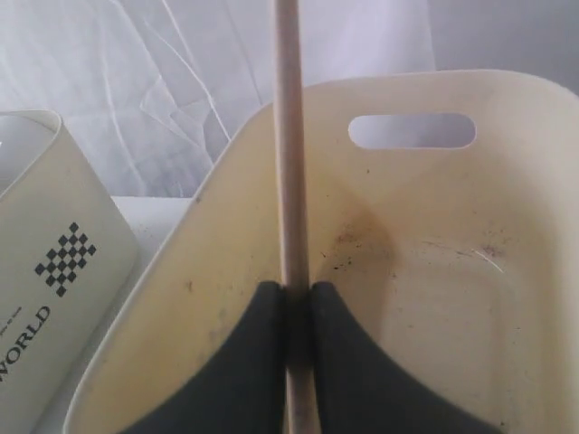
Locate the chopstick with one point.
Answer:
[292,136]

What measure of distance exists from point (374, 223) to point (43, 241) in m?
0.25

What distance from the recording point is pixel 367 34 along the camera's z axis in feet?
1.18

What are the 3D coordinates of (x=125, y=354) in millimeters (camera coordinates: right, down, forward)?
(-68, 65, 187)

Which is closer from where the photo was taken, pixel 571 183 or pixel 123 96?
pixel 571 183

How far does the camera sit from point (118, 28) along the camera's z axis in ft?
1.40

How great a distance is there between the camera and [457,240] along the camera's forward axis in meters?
0.35

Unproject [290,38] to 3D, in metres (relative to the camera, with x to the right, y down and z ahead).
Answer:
(0.001, -0.037, 0.105)

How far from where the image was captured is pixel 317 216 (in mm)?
367

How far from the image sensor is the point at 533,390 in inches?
10.73

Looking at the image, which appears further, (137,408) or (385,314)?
(385,314)

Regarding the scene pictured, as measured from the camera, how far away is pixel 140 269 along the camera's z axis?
42.2 centimetres

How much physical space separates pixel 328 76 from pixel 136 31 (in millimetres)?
187

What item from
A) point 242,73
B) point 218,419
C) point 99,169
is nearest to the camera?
point 218,419

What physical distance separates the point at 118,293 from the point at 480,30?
1.208 ft

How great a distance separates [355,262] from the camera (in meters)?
0.37

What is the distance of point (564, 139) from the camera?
23.5 centimetres

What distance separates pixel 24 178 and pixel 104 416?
0.20 metres
